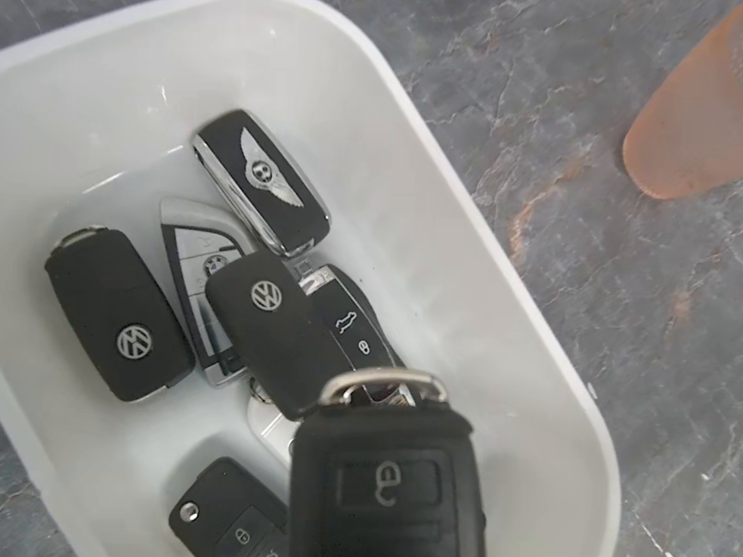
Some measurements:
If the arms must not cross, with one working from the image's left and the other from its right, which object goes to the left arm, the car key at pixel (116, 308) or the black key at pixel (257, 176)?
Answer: the car key
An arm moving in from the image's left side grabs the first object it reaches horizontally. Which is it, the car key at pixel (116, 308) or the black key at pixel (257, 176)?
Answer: the car key
